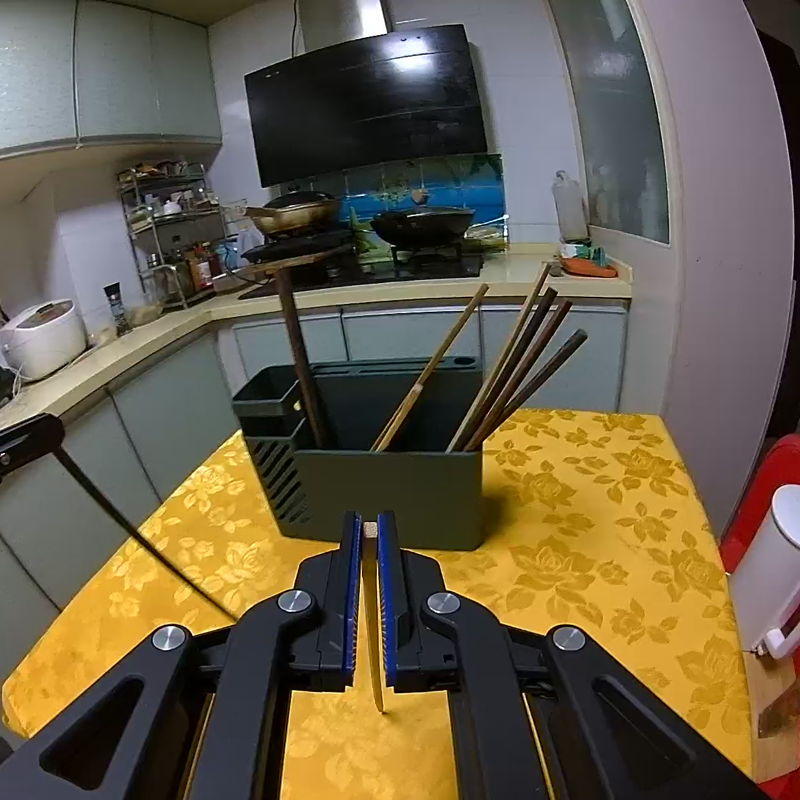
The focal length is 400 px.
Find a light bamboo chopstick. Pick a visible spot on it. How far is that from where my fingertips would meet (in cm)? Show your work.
Where the fingertips would meet: pixel (372, 538), depth ~ 12.9 cm
Light bamboo chopstick: pixel (396, 421), depth ~ 29.1 cm
Ahead = object depth - fingertip depth = 29.1 - 12.9 = 16.2 cm
Right of the fingertips ~ 1.9 cm
Down from the fingertips ~ -4.1 cm
Distance = sqrt(ahead**2 + right**2 + down**2) = sqrt(16.2**2 + 1.9**2 + (-4.1)**2) = 16.8 cm
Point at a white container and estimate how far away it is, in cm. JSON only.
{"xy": [565, 189], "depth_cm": 104.7}
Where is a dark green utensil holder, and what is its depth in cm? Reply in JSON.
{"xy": [431, 489], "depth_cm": 32.7}
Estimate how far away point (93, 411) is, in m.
0.782
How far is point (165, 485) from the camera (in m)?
1.019
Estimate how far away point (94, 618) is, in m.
0.320
